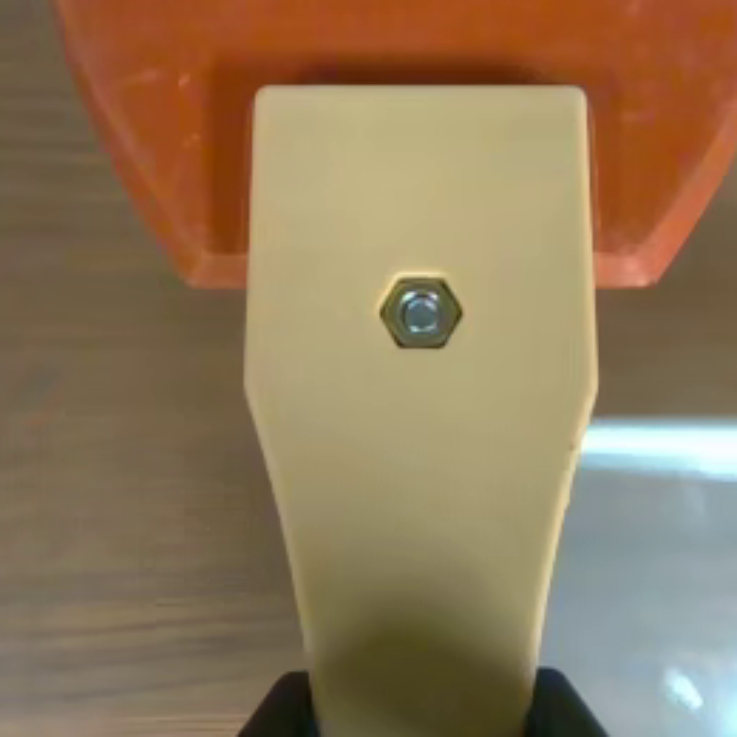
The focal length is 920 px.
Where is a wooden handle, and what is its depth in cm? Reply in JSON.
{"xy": [418, 179], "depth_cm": 7.8}
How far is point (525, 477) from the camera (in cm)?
7.8
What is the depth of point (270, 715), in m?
0.080
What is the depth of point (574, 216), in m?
0.078
